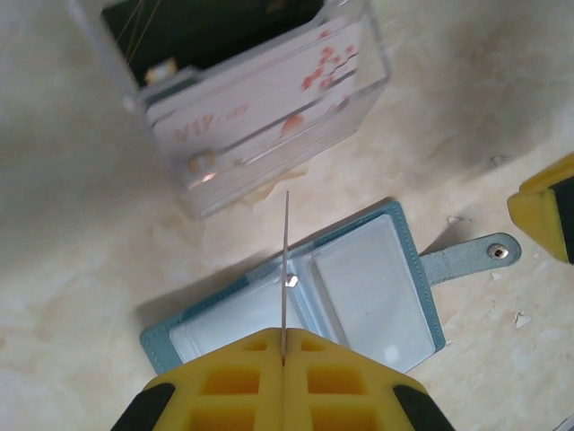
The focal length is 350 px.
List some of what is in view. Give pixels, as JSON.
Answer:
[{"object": "clear plastic tray", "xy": [359, 100]}, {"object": "thin credit card", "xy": [285, 260]}]

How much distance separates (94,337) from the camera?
16.8cm

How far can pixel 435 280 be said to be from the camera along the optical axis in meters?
0.220

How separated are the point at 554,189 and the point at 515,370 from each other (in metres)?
0.171

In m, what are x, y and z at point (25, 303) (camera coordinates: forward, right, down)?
(0.159, -0.116, 0.038)

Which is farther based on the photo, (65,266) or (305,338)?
(65,266)

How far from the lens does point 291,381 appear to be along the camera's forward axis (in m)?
0.065

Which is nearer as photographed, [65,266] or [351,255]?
[65,266]

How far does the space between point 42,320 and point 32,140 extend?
0.268ft

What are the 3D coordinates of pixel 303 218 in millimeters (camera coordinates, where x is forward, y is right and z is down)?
(195, 12, 0)

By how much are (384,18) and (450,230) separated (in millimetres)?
133

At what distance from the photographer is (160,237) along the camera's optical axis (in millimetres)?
174

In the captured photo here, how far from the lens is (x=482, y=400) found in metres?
0.247

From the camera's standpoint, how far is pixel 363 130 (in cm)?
20.1

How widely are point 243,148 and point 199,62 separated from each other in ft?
0.127

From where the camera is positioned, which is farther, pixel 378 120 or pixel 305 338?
pixel 378 120

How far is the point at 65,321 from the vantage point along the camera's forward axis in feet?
0.539

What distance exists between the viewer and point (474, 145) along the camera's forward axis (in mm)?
224
